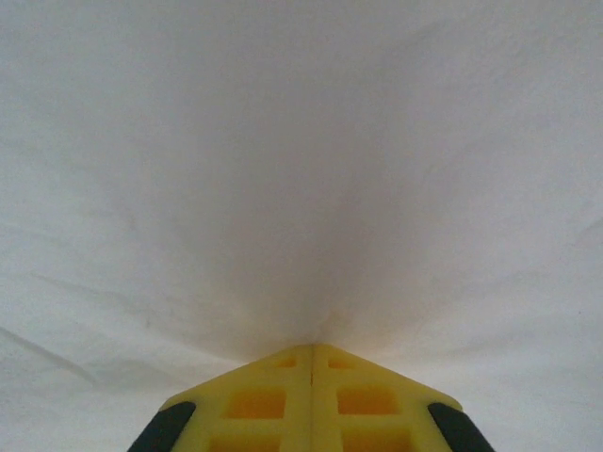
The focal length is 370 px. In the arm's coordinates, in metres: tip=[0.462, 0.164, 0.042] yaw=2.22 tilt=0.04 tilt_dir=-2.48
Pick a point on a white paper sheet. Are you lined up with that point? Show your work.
White paper sheet: at (239, 181)
Going straight down, the gripper lands at: (311, 365)
Offset right in the image: about -0.013 m
Offset up in the image: about 0.050 m
Image right, in the arm's axes = (cos(yaw), sin(yaw)) = (cos(2.22), sin(2.22)) = (-0.605, 0.797)
Image up, in the arm's axes = (-sin(yaw), cos(yaw)) = (-0.797, -0.605)
Move = offset right * image right + offset up * image up = -0.013 * (-0.605, 0.797) + 0.050 * (-0.797, -0.605) = (-0.032, -0.041) m
Target = tip + move = (0.462, 0.164) + (-0.032, -0.041) = (0.430, 0.123) m
Distance to move = sqrt((-0.032)^2 + (-0.041)^2) = 0.052 m
Lined up (within 0.02 m)? 0.052 >= 0.02, so no
